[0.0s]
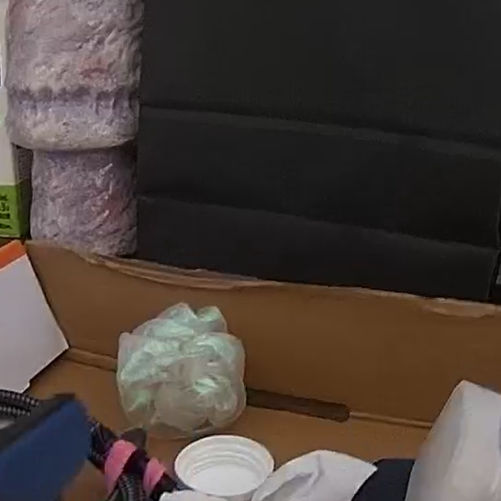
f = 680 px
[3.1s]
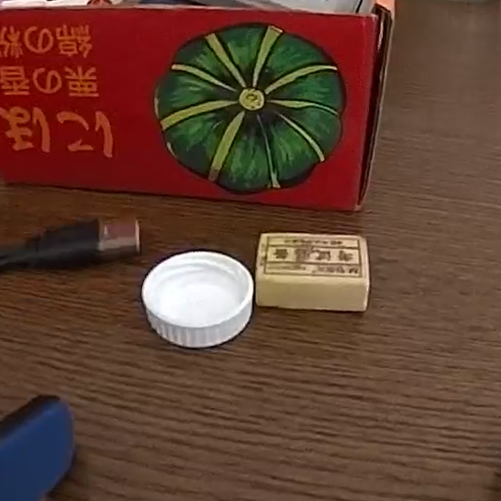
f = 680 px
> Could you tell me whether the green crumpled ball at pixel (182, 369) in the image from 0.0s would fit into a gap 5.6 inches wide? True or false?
true
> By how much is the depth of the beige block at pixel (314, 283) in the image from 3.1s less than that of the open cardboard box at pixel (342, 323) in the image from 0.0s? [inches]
5.4 inches
